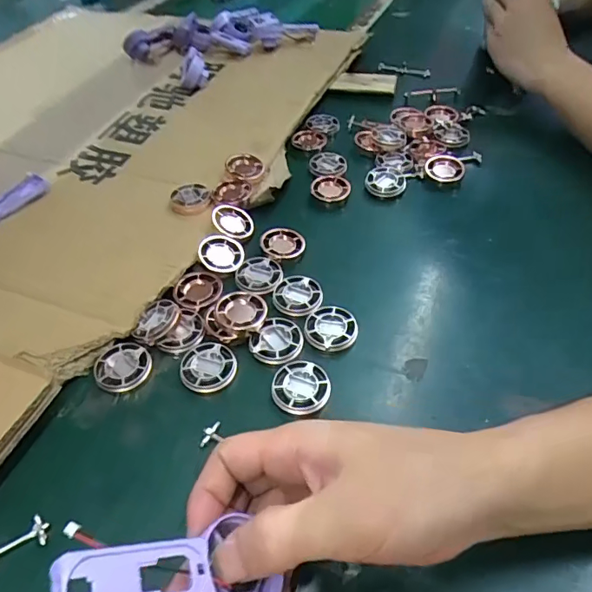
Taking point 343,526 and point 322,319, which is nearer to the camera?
point 343,526

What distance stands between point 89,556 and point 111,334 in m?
0.223

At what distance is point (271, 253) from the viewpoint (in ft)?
1.390

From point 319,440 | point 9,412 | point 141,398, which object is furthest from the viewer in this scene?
point 141,398

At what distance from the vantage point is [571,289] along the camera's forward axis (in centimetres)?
42.0

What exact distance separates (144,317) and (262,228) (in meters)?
0.137

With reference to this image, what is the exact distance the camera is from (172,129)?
558 millimetres

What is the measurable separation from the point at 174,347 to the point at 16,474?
12.6cm

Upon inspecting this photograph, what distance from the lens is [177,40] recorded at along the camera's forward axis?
68.8 cm

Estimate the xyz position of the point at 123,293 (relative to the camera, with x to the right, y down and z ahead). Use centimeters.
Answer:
(-14.0, -0.2, 39.8)

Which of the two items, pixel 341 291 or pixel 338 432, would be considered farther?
pixel 341 291

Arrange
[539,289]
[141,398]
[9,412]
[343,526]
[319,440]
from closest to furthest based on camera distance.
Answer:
1. [343,526]
2. [319,440]
3. [9,412]
4. [141,398]
5. [539,289]

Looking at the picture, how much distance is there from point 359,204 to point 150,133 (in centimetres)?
25.9

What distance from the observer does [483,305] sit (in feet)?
1.310

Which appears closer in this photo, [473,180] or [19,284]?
[19,284]

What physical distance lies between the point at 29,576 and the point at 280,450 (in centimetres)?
16.9

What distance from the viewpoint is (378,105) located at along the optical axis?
0.612m

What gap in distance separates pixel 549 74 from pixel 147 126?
1.457 feet

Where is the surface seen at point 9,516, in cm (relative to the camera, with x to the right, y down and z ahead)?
(-16.9, 13.0, 28.9)

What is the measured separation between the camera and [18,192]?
48.6cm

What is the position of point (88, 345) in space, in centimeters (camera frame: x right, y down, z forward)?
(-15.4, 3.7, 36.3)

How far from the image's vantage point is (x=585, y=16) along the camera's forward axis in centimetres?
74.5

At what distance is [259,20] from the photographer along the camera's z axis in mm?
695
